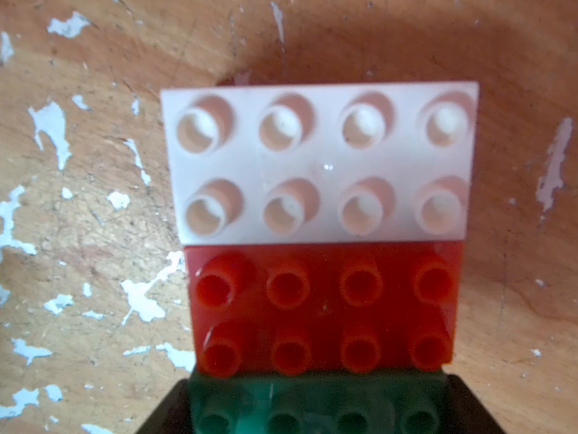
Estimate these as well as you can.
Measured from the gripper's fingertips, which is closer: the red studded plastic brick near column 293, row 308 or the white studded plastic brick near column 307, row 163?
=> The red studded plastic brick.
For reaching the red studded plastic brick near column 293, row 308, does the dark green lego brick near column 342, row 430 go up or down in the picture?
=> Up.
